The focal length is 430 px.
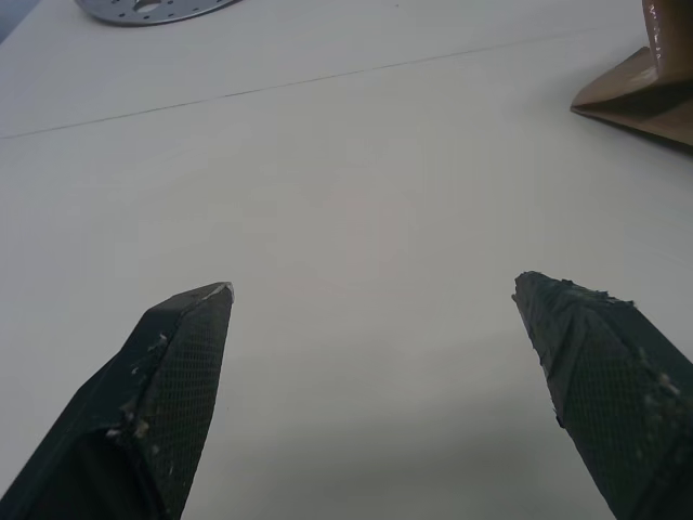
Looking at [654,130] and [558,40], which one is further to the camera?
[558,40]

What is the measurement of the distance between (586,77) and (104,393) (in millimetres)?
275

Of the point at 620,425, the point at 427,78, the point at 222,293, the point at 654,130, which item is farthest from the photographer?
the point at 427,78

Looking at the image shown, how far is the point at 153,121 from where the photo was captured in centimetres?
27.0

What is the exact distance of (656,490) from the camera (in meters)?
0.06

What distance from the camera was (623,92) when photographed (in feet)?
0.66

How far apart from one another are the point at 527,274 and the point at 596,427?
0.04 meters

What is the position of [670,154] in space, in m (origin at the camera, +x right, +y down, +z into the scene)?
(0.149, -0.050, 0.194)

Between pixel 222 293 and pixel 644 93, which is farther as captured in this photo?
pixel 644 93

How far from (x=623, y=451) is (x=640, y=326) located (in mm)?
20

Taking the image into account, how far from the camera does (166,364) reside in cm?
6.5

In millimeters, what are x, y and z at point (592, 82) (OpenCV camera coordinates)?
(130, -96, 224)

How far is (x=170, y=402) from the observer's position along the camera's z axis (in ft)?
0.22

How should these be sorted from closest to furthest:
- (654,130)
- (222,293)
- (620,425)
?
(620,425) < (222,293) < (654,130)

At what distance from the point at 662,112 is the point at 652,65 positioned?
0.94 inches

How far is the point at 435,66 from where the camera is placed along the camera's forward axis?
0.882 ft

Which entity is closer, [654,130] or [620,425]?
[620,425]

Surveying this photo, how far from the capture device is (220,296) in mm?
91

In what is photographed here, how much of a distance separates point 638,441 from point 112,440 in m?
0.07

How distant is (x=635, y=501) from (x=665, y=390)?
0.02m

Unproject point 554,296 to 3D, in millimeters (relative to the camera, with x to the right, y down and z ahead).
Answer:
(41, 7, 85)

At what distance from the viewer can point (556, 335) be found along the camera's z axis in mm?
84

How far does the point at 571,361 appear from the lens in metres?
0.08
